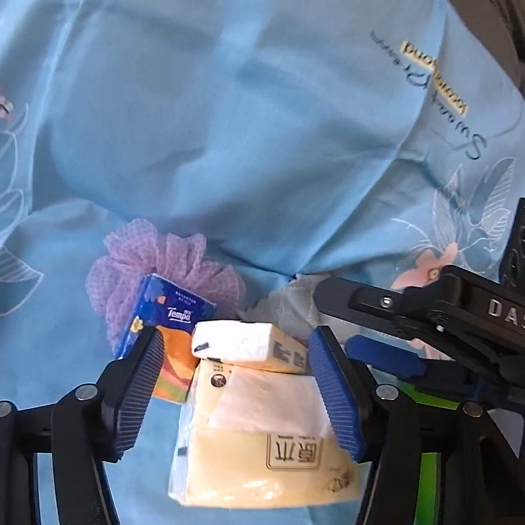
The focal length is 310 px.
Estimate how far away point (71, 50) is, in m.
0.161
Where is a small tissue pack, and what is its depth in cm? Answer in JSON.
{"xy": [248, 345], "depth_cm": 17.3}
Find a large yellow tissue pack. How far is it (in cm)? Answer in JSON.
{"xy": [265, 456], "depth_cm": 14.5}
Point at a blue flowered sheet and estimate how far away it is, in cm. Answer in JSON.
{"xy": [190, 109], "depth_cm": 20.2}
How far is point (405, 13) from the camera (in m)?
0.175
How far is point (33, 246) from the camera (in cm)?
22.4
